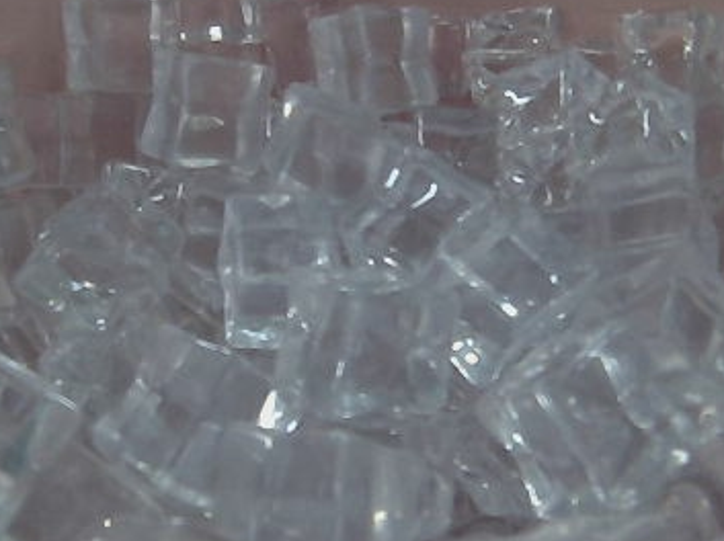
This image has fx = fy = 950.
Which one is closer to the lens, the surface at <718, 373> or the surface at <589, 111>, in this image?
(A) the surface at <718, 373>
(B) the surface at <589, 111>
(A)
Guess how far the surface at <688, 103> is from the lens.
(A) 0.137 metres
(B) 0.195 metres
(B)
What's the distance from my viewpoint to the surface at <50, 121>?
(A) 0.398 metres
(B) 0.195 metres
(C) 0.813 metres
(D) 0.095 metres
(B)
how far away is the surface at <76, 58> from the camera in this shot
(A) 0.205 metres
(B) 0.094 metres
(A)
